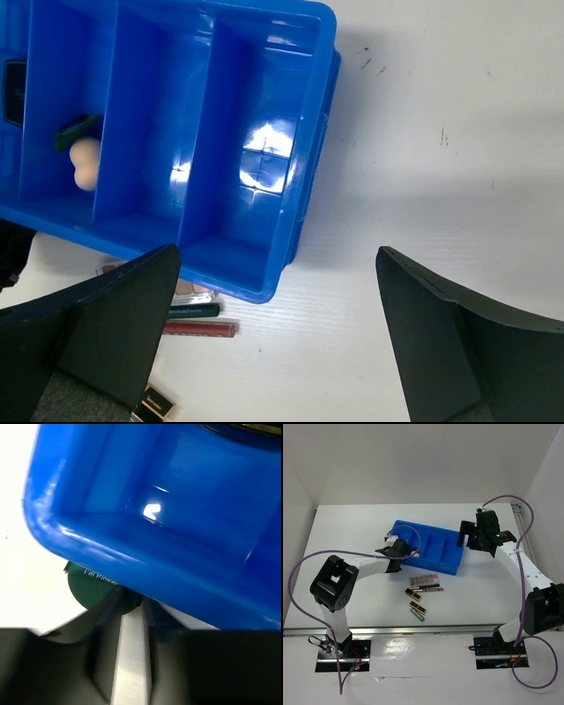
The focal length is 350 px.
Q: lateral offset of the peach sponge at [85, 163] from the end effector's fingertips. 18.1 cm left
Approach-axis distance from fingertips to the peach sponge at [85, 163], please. 14.9 cm
